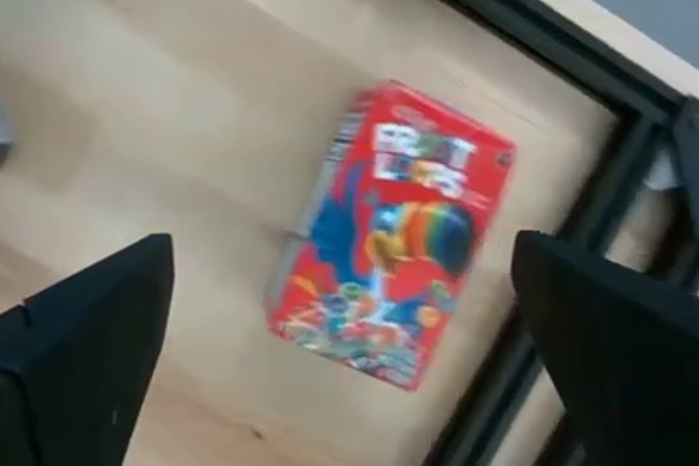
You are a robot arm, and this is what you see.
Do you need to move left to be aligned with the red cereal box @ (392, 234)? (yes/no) No
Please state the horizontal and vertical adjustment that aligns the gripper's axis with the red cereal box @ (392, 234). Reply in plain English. To line the gripper up with the red cereal box @ (392, 234) in its own frame, it should move 2.7 cm to the right and 5.8 cm down.
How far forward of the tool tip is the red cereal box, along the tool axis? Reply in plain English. The approach-axis offset between the TCP and the red cereal box is 12.2 cm.
